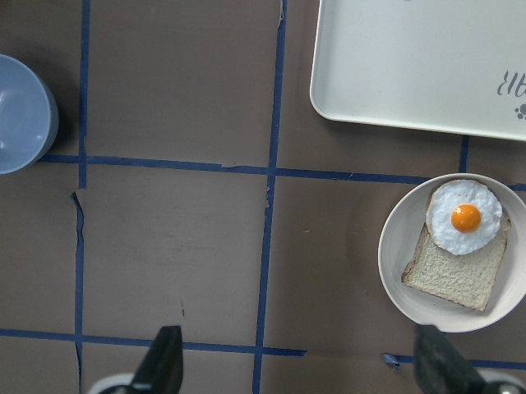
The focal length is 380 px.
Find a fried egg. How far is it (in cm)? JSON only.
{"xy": [464, 211], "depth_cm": 44.9}
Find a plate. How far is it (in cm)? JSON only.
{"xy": [424, 308], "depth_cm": 48.5}
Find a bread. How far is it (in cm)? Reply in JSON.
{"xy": [461, 279], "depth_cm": 47.2}
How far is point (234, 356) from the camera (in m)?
0.505
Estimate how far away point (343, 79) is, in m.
0.468
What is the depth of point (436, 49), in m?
0.465
